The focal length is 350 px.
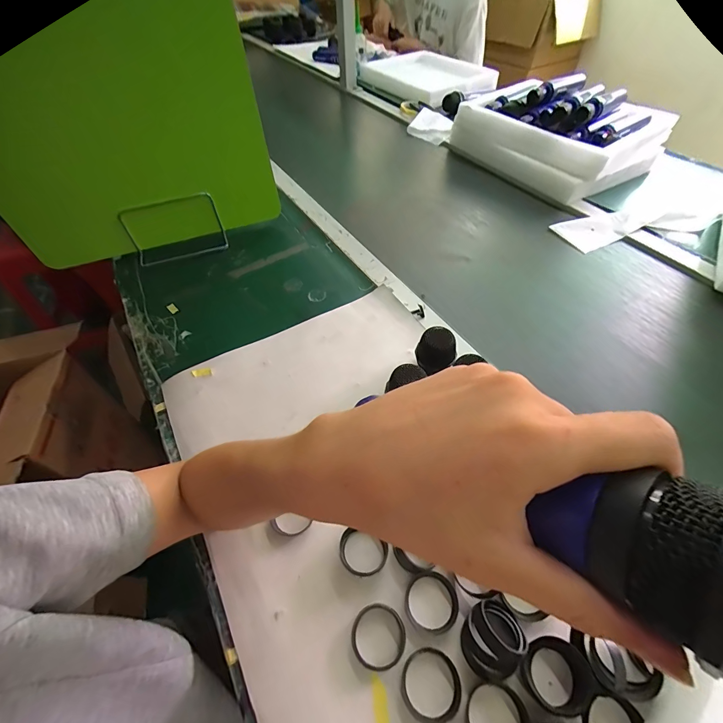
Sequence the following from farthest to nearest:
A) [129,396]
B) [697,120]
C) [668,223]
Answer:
[697,120] > [129,396] > [668,223]

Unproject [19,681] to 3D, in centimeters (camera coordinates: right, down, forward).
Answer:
(-20.2, 18.9, 20.6)

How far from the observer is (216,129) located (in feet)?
1.45

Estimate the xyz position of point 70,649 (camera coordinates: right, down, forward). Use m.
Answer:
(-0.177, 0.175, 0.211)

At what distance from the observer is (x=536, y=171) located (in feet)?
2.35

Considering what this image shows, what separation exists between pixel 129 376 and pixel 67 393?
1.708 feet

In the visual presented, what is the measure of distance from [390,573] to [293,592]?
0.288 ft

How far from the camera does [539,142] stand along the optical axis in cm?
71.0

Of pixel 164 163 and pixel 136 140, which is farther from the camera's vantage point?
pixel 164 163

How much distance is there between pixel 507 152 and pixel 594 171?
198 mm

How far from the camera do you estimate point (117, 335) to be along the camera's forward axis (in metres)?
1.25

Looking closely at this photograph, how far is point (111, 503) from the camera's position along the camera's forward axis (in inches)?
9.42

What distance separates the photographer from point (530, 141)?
0.72m

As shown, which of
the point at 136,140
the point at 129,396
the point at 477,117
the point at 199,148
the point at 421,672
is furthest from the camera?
the point at 129,396

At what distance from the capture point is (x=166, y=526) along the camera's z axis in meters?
0.27

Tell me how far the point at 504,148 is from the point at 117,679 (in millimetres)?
999

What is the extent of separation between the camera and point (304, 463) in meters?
0.15

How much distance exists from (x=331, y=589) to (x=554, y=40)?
8.763ft

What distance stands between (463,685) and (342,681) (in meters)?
0.09

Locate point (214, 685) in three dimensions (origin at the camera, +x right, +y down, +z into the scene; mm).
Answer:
(-129, 285, 305)

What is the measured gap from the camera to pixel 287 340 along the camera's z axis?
489mm

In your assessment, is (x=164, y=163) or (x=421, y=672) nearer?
(x=421, y=672)

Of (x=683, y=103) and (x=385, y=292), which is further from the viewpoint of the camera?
(x=683, y=103)
